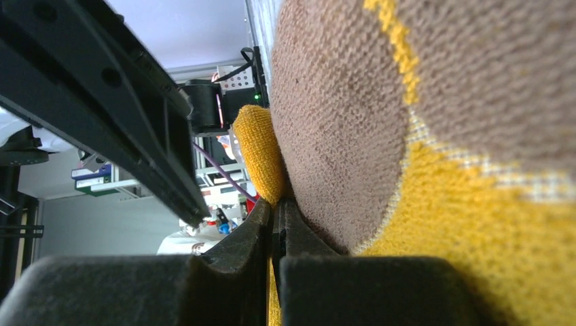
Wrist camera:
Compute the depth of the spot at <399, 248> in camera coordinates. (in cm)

In this image, the depth of the spot at <399, 248> is roughly 7.3 cm.

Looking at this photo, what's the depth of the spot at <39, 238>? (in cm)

The spot at <39, 238> appears at a camera distance of 219.9 cm.

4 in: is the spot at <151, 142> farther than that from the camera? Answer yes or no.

yes

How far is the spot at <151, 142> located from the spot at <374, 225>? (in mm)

From the spot at <151, 142> to the spot at <374, 225> it is 113 mm.

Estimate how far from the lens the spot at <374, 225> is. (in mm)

In camera coordinates, the spot at <374, 225> has a depth of 81 mm.

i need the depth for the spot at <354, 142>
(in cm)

The camera is separated from the spot at <354, 142> by 8.2 cm.

